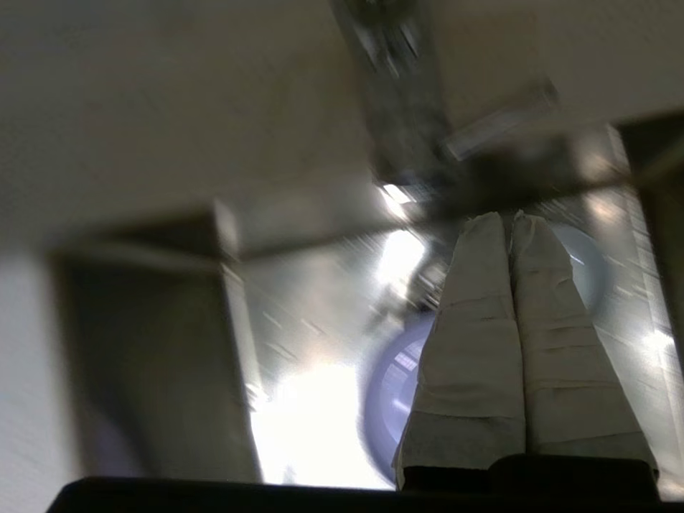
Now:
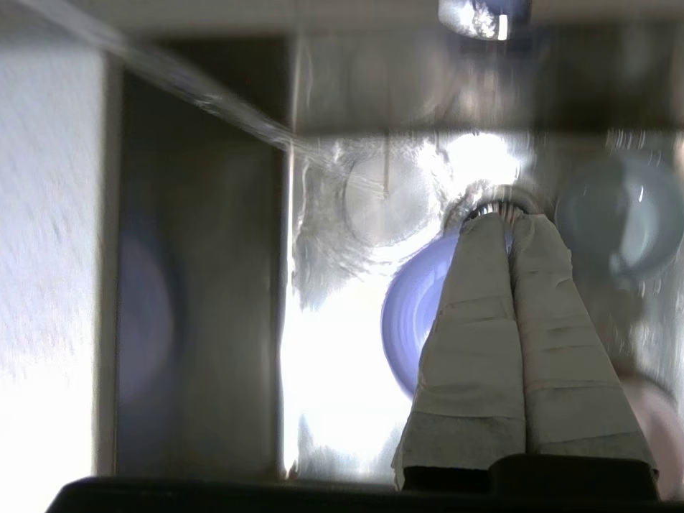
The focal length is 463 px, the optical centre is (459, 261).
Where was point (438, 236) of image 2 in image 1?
[398, 327]
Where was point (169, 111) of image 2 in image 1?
[109, 289]
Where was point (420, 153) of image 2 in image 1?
[358, 253]
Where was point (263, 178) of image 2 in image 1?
[209, 314]
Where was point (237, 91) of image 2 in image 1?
[172, 246]
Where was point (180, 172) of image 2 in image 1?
[132, 344]
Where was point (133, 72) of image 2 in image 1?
[68, 267]
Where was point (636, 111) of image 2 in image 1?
[548, 184]
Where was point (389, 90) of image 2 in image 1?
[323, 215]
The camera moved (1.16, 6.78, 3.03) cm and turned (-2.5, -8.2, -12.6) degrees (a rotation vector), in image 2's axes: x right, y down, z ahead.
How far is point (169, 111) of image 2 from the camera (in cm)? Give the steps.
Same point in image 1: (109, 289)
Lens distortion: small
Corrected for the turn = (109, 289) rotated by (2.5, 8.2, 12.6) degrees = (207, 204)
Shift in y = 204 − 111 = 93 px
Pixels from centre = 204 − 261 = -57 px
Depth = (focal length × move down − pixels from centre × move ahead) / shift = (463 × 6.78 − (-57) × 3.03) / 93 = (3139.14 − (-172.71)) / 93 = 3311.85 / 93 = 35.6 cm
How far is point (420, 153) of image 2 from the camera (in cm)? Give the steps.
Same point in image 1: (358, 253)
Lens distortion: small
Corrected for the turn = (358, 253) rotated by (2.5, 8.2, 12.6) degrees = (431, 219)
Shift in y = 219 − 153 = 66 px
Pixels from centre = 219 − 261 = -42 px
Depth = (focal length × move down − pixels from centre × move ahead) / shift = (463 × 6.78 − (-42) × 3.03) / 66 = (3139.14 − (-127.26)) / 66 = 3266.4 / 66 = 49.5 cm
